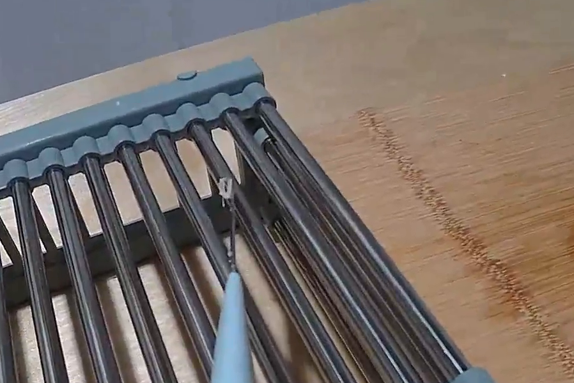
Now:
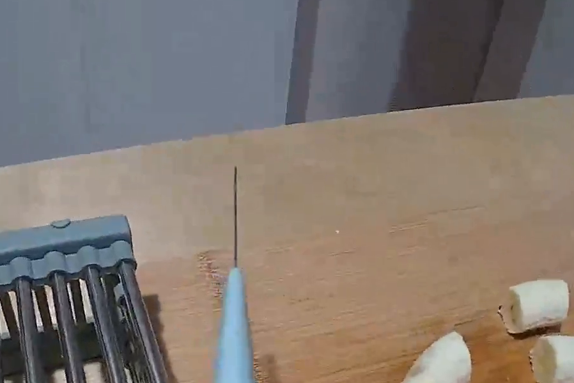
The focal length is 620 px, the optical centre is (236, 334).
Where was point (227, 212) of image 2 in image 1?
[370, 75]
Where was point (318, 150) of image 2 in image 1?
[455, 8]
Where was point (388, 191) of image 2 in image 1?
[541, 39]
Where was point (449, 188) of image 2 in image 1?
out of view
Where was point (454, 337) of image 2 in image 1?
out of view
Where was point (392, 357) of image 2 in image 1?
out of view
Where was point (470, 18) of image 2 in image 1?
out of view
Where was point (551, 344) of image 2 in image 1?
out of view
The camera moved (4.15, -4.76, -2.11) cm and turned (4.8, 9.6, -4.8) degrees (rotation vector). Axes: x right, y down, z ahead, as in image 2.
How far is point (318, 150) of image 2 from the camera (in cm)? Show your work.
Same point in image 1: (455, 8)
Lens distortion: too large to triangulate
Depth by eye ≈ 55.4 cm
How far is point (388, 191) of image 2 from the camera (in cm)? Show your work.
Same point in image 1: (541, 39)
Lens distortion: too large to triangulate
Depth by eye ≈ 51.4 cm
